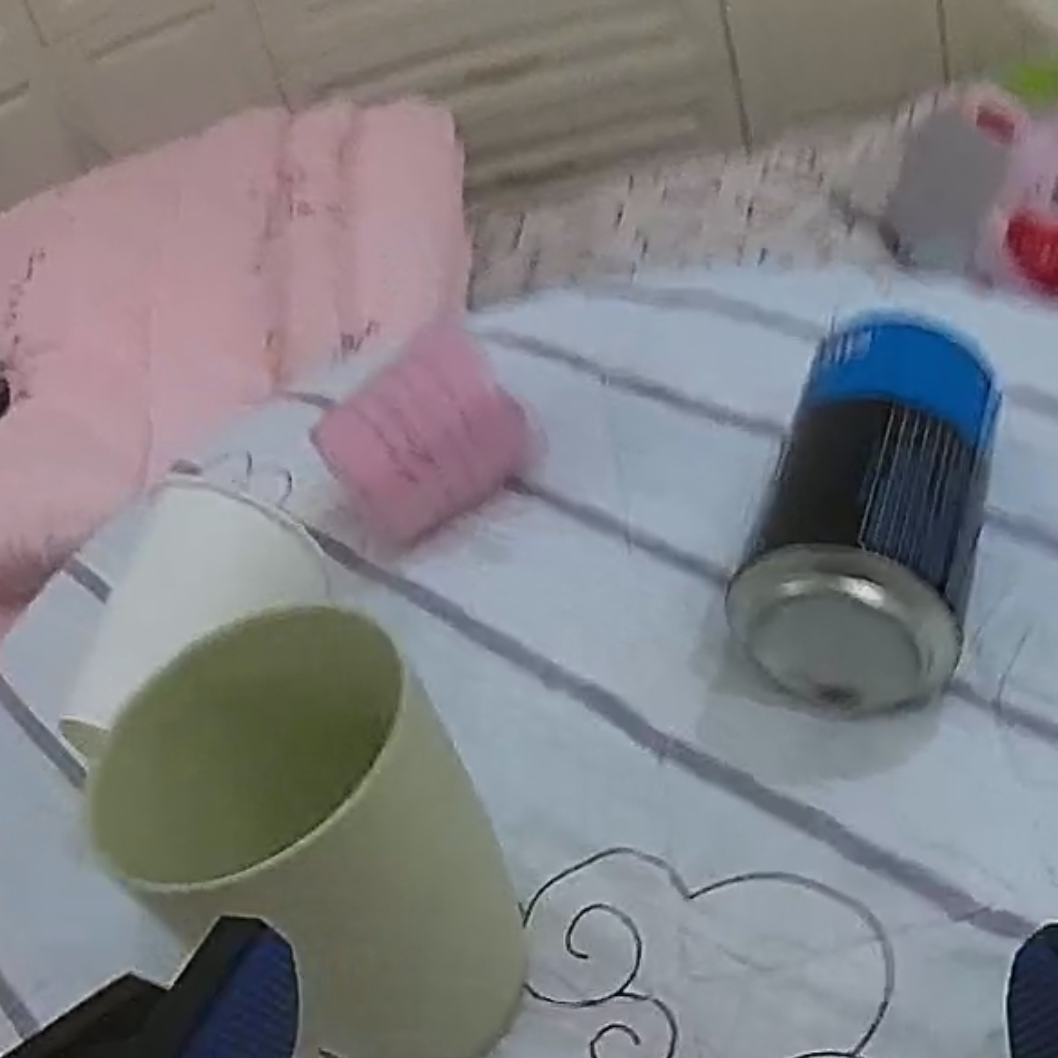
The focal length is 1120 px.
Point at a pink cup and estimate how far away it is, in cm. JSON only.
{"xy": [430, 433], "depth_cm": 37.4}
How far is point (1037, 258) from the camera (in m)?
0.609
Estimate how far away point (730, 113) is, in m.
1.855
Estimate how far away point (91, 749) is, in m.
0.321
